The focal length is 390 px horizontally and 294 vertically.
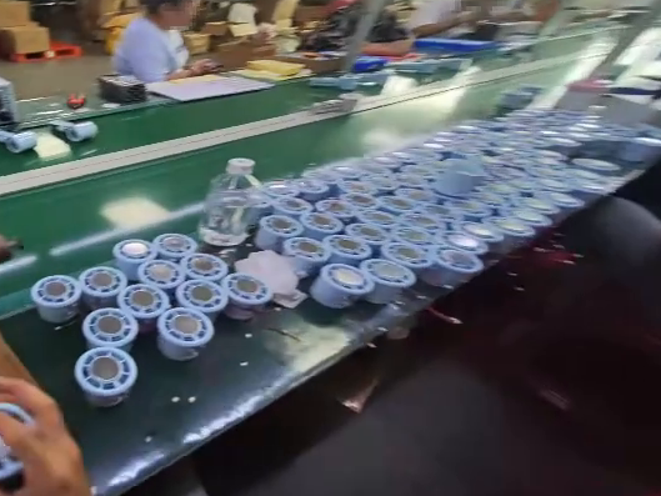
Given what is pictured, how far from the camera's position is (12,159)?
0.79 metres

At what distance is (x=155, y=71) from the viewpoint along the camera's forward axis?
1.38 m

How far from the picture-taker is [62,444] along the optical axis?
25.6 centimetres

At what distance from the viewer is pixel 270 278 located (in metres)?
0.60

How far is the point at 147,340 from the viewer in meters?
0.46

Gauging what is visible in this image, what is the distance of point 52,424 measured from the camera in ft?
0.84

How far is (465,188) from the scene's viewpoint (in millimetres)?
961

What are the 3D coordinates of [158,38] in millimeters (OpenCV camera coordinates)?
(-559, -1100, 1386)

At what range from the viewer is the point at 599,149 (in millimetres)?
1385

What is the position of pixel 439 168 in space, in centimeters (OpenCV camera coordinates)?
(20.2, -22.1, 102.1)

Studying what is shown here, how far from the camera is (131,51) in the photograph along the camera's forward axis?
1.40 m
